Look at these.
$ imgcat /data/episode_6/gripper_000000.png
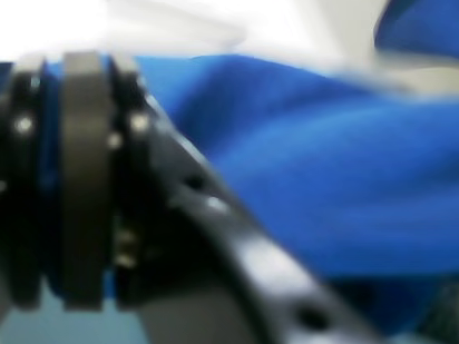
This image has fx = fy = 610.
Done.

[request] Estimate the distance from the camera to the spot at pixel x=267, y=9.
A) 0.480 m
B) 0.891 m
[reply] B
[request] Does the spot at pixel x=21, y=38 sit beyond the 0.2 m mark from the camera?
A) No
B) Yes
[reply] B
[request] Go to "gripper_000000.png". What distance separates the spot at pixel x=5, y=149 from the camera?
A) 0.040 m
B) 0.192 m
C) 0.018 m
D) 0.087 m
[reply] D
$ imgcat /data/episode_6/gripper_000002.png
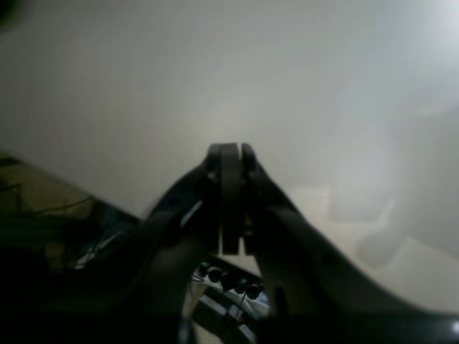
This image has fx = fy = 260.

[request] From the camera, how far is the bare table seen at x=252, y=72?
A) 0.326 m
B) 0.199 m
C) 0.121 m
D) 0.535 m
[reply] B
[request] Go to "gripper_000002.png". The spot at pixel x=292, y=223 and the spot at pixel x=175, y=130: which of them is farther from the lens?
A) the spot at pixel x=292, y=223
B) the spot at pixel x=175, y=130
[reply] B
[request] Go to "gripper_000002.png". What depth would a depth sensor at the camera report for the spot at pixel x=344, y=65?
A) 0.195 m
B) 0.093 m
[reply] A
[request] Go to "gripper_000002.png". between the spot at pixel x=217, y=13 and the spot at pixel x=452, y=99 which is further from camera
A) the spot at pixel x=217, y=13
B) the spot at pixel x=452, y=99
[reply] A
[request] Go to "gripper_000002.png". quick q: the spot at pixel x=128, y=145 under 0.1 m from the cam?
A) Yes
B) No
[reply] B
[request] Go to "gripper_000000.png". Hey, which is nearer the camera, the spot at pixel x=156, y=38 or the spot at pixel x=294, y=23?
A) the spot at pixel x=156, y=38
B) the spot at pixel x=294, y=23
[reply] A
